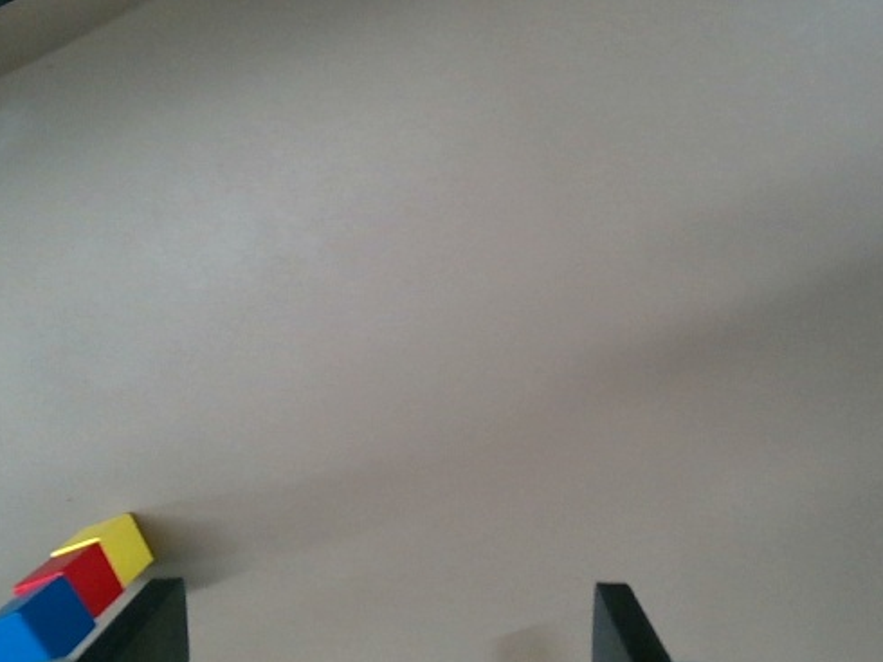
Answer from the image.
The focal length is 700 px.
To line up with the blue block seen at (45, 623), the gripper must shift left.
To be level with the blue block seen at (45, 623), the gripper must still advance 0.31 m.
